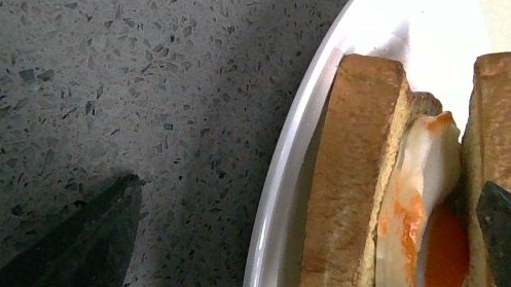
How far forward of the tool tip is the egg seen at (422, 216), along the tool axis, in centimetres? Answer: ~1.6 cm.
need to line the fingers up with the egg seen at (422, 216), which way, left or right? Answer: Right.
Using the camera on my hand, how far up or down is the egg seen at (422, 216) from where I point, in centimetres? Answer: 2.3 cm down.
